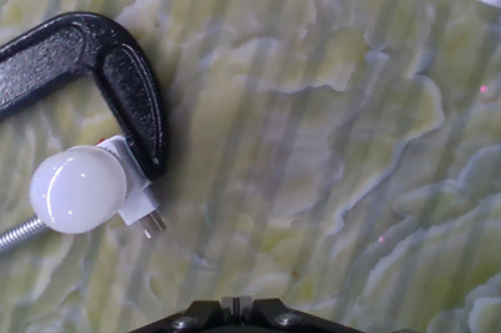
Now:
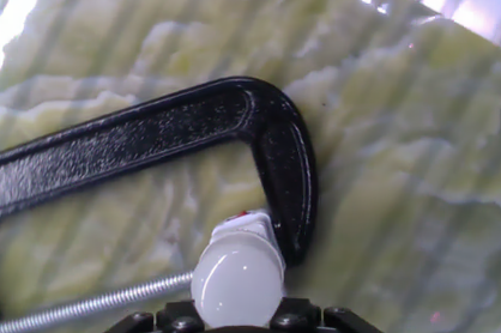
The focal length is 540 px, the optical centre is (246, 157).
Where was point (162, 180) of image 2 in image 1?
[22, 128]
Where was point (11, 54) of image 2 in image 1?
out of view
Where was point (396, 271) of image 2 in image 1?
[253, 165]
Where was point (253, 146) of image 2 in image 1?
[96, 76]
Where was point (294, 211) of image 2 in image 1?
[146, 128]
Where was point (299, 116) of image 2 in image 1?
[133, 40]
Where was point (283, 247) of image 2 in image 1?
[142, 163]
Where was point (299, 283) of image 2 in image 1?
[168, 194]
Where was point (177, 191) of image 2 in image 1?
[39, 135]
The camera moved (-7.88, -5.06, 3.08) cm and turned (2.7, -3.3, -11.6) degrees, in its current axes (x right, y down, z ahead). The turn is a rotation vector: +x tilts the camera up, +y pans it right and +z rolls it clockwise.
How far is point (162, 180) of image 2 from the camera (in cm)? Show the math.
Match in image 1: (22, 128)
Lens distortion: small
Without the rotation = (22, 128) rotated by (-2.7, 3.3, 11.6) degrees = (66, 113)
Disparity in x = 66 - 162 = -96 px
Pixels from centre = 66 - 246 = -180 px
Depth = (focal length · move right - pixels from centre · move ahead) / disparity = (540 · (-7.88) - (-180) · 3.08) / (-96) = (-4255.2 - (-554.4)) / (-96) = -3700.8 / (-96) = 38.6 cm
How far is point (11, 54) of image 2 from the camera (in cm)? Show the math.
Match in image 1: out of view, so can't triangulate
Estimated depth ≈ 39.5 cm
